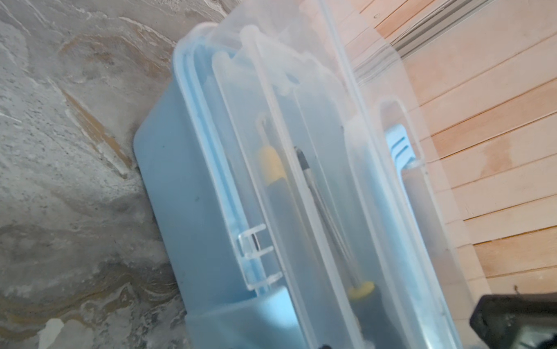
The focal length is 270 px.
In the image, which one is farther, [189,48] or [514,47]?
[514,47]

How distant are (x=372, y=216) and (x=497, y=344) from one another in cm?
7.6

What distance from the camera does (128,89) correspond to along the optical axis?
181mm

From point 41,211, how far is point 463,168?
702mm

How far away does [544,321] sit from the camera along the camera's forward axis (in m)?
0.100

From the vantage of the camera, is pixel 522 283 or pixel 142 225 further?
pixel 522 283

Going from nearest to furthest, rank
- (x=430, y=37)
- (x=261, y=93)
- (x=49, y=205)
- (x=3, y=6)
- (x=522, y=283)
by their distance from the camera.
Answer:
(x=261, y=93) → (x=49, y=205) → (x=3, y=6) → (x=522, y=283) → (x=430, y=37)

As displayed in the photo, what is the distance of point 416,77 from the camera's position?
68.4cm

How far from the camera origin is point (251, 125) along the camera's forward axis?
10.7 cm

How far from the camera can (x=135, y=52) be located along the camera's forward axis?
0.197 m

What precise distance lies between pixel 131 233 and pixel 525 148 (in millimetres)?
693

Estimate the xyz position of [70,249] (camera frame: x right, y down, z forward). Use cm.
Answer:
(-9.7, 3.3, 12.5)

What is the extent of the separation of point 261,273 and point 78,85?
0.472 ft

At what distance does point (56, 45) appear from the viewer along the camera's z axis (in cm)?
15.9

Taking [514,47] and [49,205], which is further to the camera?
[514,47]

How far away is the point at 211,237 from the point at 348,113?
0.073 m

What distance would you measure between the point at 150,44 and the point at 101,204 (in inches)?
4.78

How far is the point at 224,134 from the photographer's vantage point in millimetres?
112

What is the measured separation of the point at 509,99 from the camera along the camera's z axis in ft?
1.872

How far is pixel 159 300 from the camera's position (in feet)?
0.472

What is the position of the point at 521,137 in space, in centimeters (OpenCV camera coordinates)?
(47.7, -6.5, 55.1)

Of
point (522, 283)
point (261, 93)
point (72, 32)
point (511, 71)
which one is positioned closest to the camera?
point (261, 93)

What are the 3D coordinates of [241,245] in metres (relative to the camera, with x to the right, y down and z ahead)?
(-0.015, 0.026, 0.106)
